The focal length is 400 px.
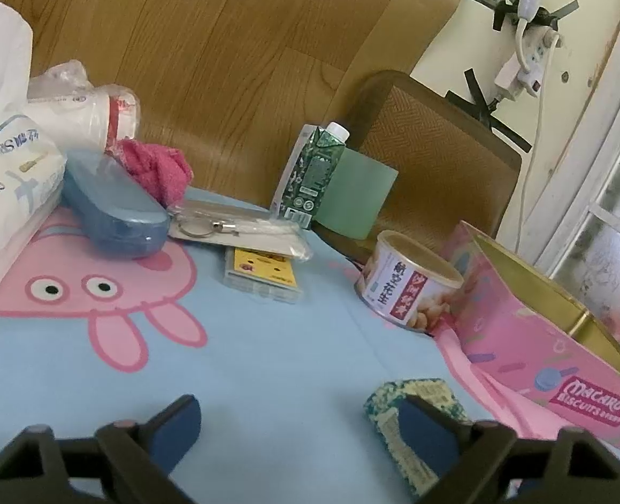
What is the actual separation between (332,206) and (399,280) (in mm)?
177

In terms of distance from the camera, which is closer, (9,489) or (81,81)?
(9,489)

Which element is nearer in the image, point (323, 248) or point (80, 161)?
point (80, 161)

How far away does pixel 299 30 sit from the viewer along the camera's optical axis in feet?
1.307

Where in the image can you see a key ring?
(231, 226)

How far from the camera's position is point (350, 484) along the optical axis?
14.0 centimetres

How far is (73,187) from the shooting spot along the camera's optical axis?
0.219m

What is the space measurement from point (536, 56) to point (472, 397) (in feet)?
1.656

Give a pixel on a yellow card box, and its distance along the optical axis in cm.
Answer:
(263,274), 25.7 cm

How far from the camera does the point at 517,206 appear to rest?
65.6 centimetres

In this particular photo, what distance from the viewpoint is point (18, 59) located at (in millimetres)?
159

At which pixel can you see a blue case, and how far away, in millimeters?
(114, 210), 200 millimeters

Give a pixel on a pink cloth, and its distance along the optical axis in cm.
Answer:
(154,167), 29.5 cm

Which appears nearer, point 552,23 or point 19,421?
point 19,421

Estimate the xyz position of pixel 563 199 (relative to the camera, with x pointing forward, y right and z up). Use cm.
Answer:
(63.6, 47.8, 11.4)

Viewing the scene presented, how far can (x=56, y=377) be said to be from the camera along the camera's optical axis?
0.403 ft

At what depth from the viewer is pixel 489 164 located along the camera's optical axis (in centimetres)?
55.3

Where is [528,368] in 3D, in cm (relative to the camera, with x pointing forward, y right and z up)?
(27.2, 17.7, -8.8)

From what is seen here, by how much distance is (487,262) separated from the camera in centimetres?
33.7

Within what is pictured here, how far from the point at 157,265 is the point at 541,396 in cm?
31.3

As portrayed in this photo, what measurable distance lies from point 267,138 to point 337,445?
37.1cm
